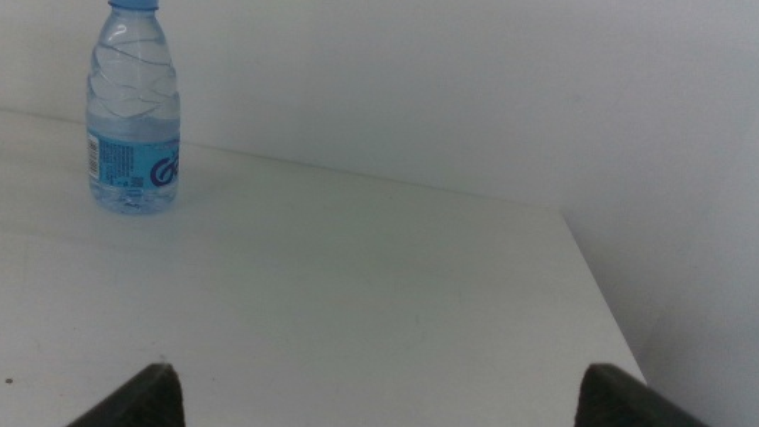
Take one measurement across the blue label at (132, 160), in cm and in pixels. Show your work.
True size ≈ 3.7 cm
Endpoints: (130, 188), (134, 141)
Apparent size = sqrt((134 - 130)^2 + (188 - 141)^2) = 47 px
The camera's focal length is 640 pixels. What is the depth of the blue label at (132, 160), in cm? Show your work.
Depth = focal length * true size / apparent size = 640 * 3.7 / 47 = 50.4 cm
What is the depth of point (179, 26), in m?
0.59
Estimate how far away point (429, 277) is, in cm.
50.4
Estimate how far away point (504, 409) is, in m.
0.39
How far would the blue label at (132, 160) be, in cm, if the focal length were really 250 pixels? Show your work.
Depth = focal length * true size / apparent size = 250 * 3.7 / 47 = 19.7 cm
